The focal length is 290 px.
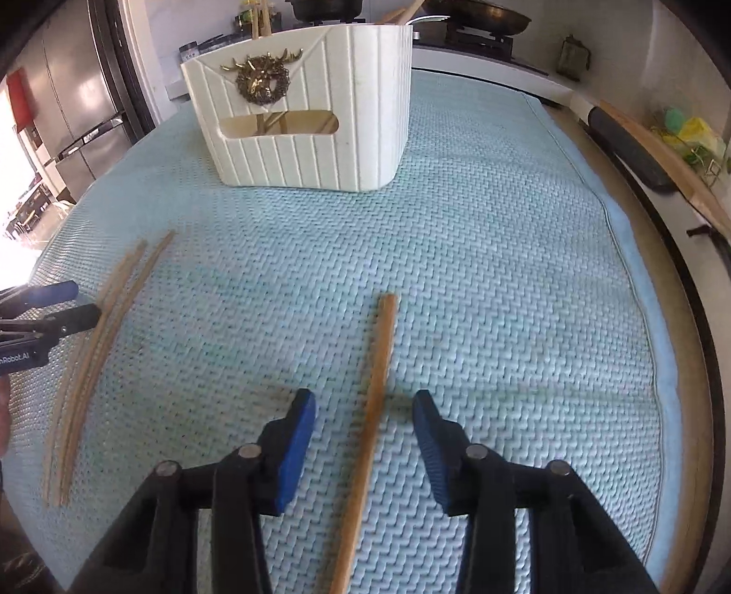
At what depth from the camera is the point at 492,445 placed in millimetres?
109

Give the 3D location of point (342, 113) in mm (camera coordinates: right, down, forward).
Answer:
(-14, -114, 151)

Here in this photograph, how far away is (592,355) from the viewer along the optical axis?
131 millimetres

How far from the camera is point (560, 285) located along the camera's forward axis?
0.517ft

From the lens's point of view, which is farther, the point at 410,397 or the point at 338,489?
the point at 410,397

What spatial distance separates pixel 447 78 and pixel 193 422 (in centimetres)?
63.2

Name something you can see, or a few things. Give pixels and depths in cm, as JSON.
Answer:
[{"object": "single chopstick", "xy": [377, 371], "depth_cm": 13.2}]

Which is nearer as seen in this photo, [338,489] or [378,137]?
[338,489]

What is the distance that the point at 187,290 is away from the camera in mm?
161

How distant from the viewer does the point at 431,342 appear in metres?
0.140

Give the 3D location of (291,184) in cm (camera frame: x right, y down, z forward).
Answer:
(-5.7, -8.9, 20.9)

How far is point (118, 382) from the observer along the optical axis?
0.407 ft

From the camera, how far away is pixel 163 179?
0.842 feet

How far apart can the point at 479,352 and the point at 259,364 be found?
4.36 inches

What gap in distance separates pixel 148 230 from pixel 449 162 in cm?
27.8

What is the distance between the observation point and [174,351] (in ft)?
0.452

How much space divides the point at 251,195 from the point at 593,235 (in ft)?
0.956

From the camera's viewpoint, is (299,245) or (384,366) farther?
(299,245)
